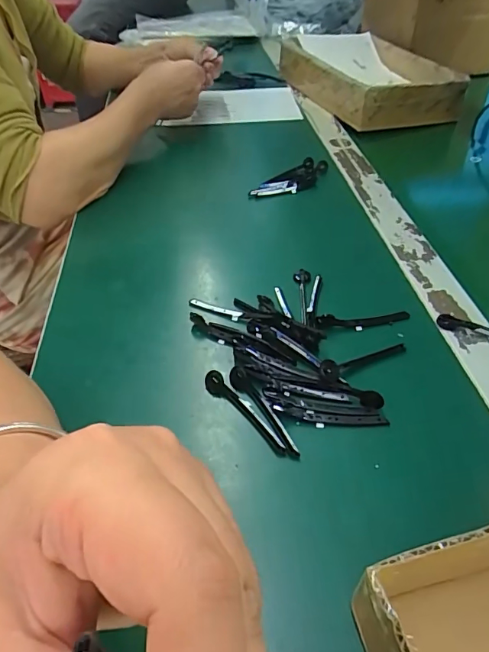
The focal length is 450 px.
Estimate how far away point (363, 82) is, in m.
0.664
